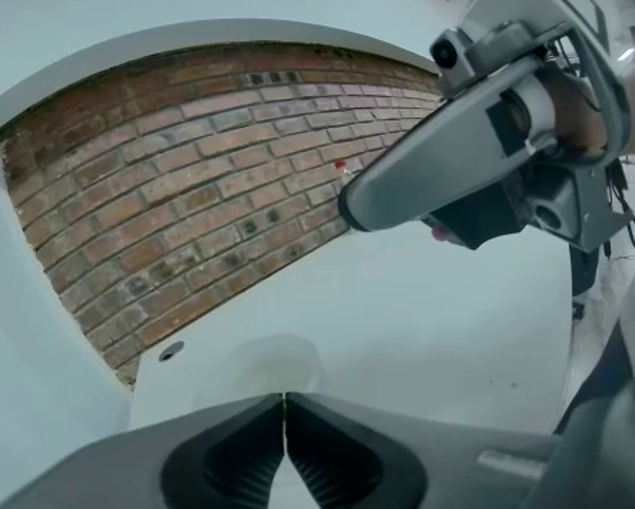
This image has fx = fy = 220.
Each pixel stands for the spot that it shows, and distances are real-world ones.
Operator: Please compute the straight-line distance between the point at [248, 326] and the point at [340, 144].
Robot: About 655 millimetres
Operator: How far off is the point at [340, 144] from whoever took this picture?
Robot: About 727 millimetres
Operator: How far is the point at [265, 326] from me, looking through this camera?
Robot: About 355 millimetres
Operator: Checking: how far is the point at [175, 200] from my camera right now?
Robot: About 431 millimetres
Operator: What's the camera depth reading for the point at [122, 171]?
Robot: About 355 millimetres
